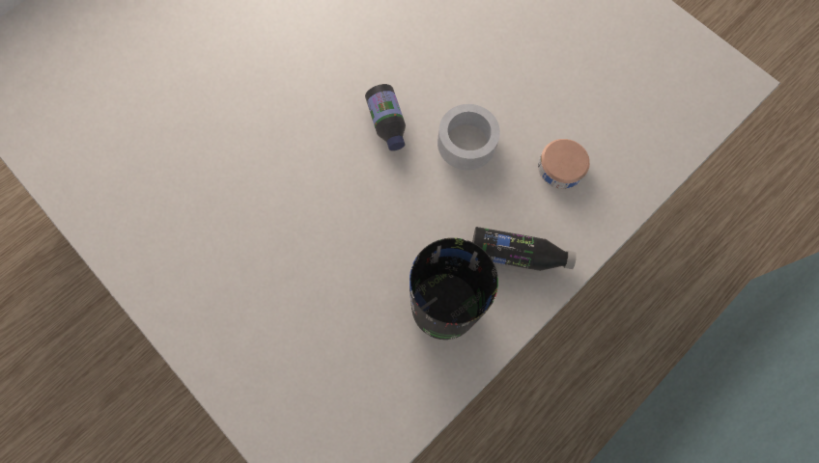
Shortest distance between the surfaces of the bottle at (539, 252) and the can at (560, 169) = 10.8 centimetres
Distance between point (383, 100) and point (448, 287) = 34.7 centimetres
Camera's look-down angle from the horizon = 72°
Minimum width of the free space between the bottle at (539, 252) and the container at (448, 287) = 3.2 centimetres
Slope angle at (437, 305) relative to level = 0°
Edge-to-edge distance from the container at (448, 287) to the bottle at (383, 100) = 23.5 centimetres
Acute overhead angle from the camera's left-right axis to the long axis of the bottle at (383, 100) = 73°
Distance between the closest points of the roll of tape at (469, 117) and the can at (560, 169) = 7.9 centimetres
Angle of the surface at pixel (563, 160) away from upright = 90°
